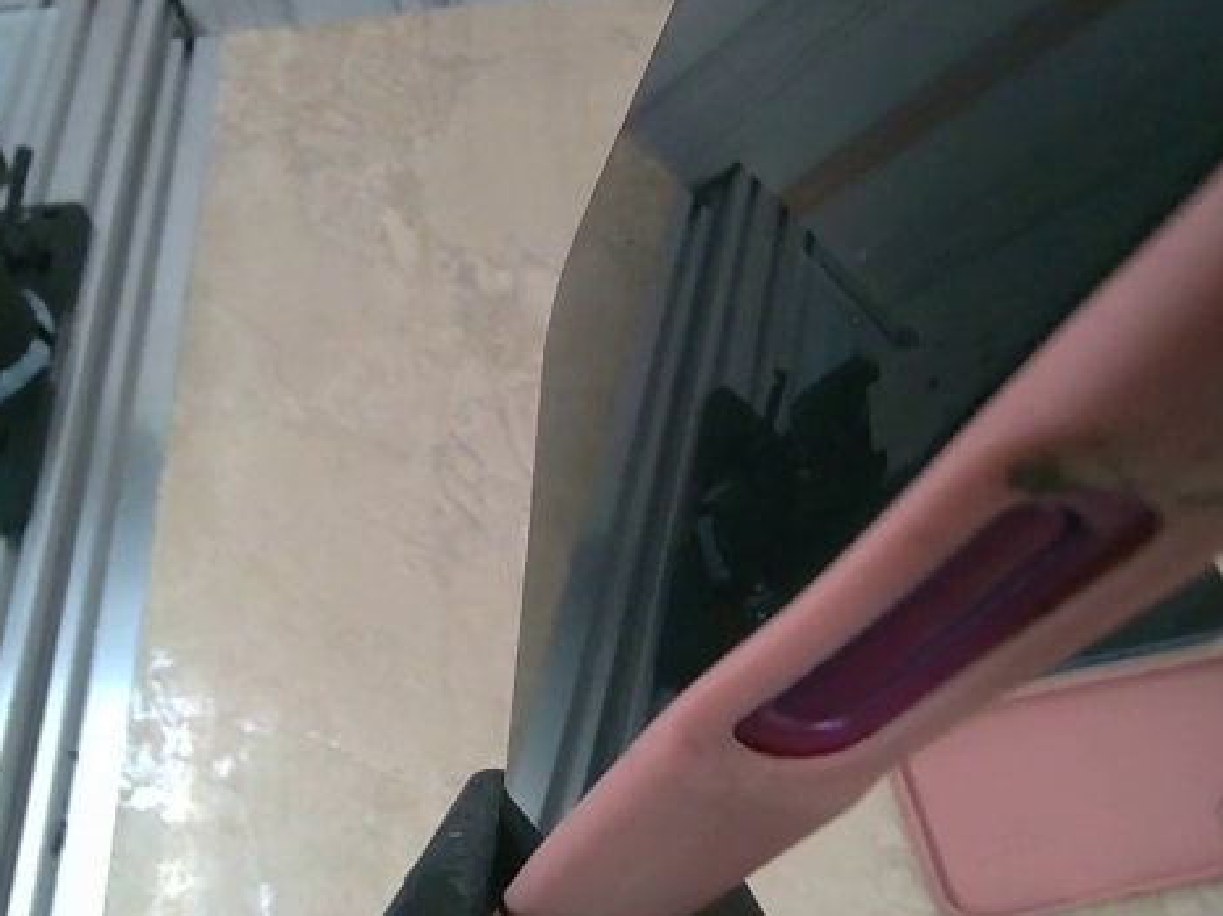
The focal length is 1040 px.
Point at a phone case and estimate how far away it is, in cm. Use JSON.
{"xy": [1135, 780], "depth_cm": 36.8}
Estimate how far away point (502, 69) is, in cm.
60.2
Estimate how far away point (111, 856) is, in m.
0.375
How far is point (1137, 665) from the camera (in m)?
0.388
